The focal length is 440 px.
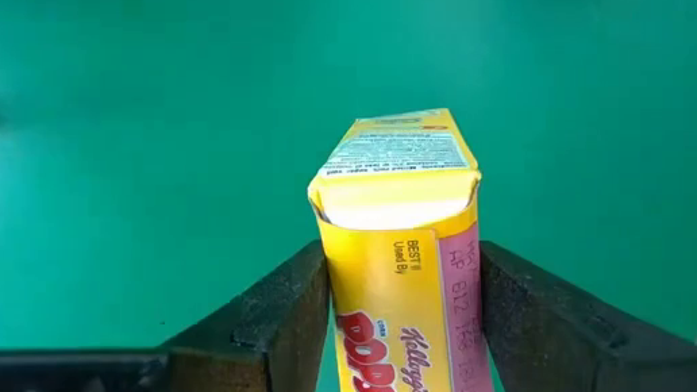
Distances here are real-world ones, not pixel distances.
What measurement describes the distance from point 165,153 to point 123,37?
0.078 m

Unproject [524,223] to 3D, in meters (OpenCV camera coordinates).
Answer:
(0.117, 0.018, 0.287)

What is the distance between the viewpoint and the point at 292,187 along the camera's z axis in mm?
289

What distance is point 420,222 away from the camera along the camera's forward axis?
3.46 inches

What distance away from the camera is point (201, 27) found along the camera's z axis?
277 mm

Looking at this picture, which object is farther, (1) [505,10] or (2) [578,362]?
(1) [505,10]

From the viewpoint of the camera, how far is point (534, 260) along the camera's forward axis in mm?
290

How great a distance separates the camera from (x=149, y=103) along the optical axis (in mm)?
285

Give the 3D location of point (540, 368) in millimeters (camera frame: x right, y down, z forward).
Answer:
(33, 29, 74)

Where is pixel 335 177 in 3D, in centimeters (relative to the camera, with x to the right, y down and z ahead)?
(-0.3, -0.4, 9.6)

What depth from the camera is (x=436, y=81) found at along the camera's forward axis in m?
0.276

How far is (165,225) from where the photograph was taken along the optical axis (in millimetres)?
296

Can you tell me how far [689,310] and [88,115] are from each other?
42.3 centimetres

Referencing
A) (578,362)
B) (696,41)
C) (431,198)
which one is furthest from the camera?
(696,41)

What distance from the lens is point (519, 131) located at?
0.279 m

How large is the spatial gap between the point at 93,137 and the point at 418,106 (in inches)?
8.38

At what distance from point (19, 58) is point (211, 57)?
12.5cm

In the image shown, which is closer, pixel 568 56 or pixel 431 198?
pixel 431 198

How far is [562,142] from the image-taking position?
27.8 centimetres

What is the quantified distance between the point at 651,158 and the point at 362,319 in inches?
10.70

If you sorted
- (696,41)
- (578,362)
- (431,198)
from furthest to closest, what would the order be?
(696,41), (431,198), (578,362)

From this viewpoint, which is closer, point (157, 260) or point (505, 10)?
point (505, 10)

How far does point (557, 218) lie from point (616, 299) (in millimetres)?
70
